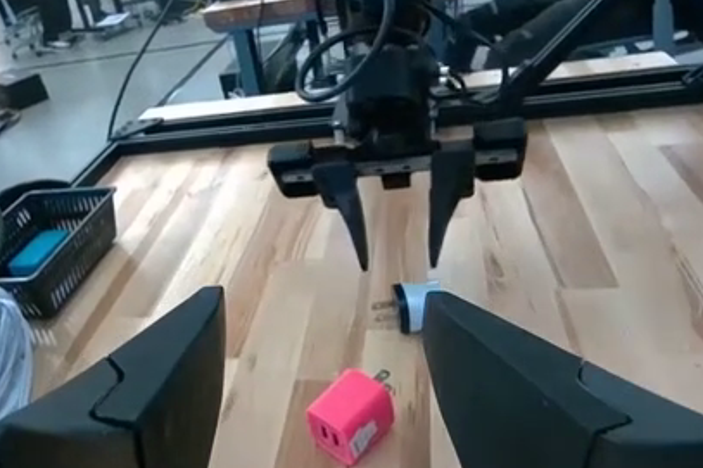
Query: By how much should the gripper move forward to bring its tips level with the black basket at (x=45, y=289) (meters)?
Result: 0.342 meters
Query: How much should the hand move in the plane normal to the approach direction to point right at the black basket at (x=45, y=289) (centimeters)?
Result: left: 21.4 centimeters, down: 16.2 centimeters
